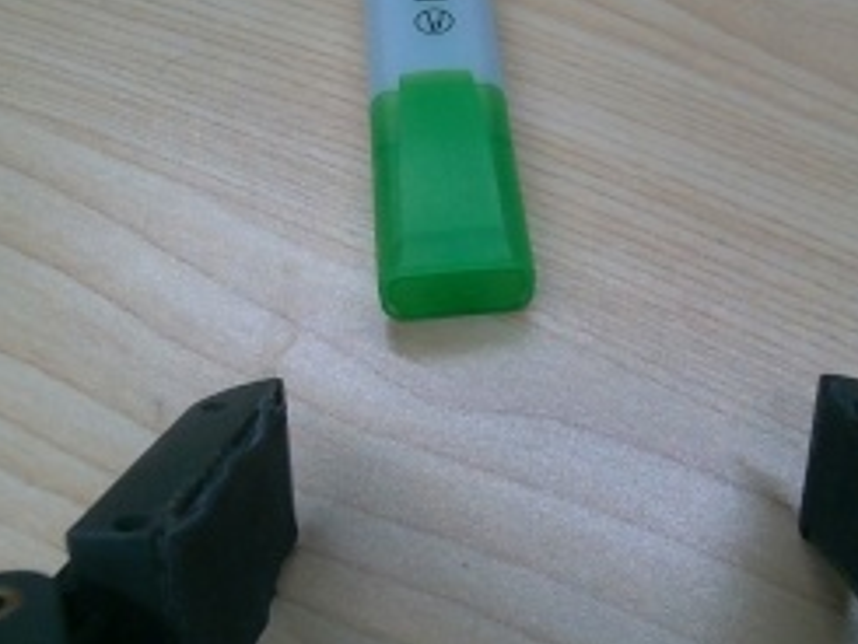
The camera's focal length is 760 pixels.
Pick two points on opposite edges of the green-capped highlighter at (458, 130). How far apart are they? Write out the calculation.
Actual size: about 2.3 cm
Opposite edges: (373, 136), (509, 127)
Size in the image = sqrt((509 - 373)^2 + (136 - 127)^2) = 136 px
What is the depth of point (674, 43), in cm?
16.0
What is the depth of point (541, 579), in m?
0.106
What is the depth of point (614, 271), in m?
0.131
